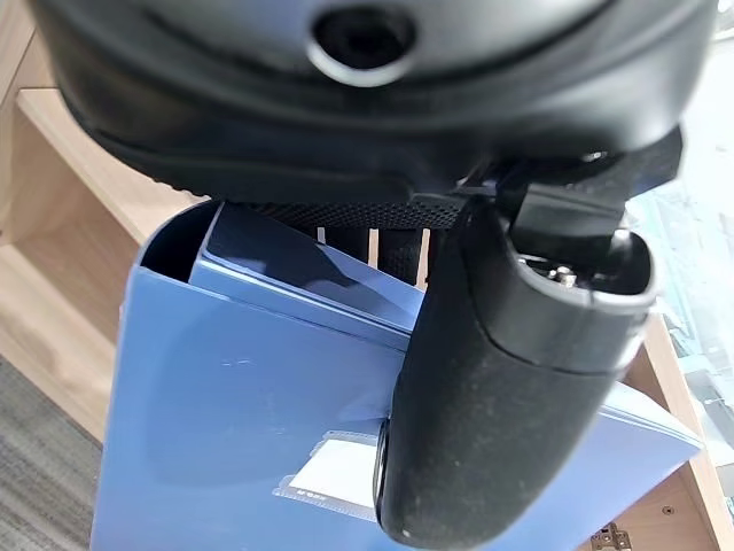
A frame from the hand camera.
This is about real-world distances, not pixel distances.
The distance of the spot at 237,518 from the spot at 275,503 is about 2.0 centimeters.
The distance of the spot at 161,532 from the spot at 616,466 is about 19.7 centimeters.
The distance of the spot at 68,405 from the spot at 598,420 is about 71.1 centimeters.
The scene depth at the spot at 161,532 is 13.8 centimeters.
